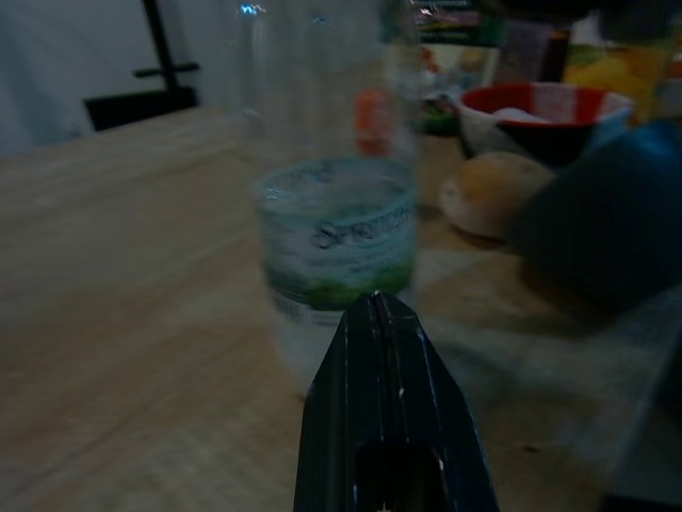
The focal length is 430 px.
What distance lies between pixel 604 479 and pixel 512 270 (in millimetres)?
134

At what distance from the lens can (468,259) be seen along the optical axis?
0.908 ft

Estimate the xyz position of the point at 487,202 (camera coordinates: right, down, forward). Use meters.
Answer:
(0.096, -0.037, 0.280)

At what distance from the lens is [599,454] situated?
0.161 meters

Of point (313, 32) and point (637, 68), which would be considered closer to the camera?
point (313, 32)

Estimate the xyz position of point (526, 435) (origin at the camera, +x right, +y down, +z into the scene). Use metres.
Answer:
(0.075, 0.070, 0.170)

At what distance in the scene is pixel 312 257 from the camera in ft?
0.492

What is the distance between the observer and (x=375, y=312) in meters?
0.091

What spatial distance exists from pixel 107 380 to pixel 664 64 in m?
0.469

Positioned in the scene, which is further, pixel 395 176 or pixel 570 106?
pixel 570 106

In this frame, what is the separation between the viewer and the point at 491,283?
255 millimetres

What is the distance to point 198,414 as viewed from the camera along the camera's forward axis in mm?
190

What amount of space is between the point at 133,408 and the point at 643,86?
452 millimetres

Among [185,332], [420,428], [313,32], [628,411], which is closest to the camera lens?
[420,428]

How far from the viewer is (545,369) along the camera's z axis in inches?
7.76

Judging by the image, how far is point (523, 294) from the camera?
0.800 ft

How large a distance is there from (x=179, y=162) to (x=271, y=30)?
37.9cm

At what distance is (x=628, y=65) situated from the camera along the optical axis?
36.6 centimetres

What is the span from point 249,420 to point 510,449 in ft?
0.352

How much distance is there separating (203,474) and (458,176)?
23.2 cm

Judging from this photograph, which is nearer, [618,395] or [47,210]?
[618,395]

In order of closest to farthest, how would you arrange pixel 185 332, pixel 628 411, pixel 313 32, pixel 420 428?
1. pixel 420 428
2. pixel 313 32
3. pixel 628 411
4. pixel 185 332

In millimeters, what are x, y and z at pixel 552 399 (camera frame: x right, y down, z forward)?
(91, 61, 183)
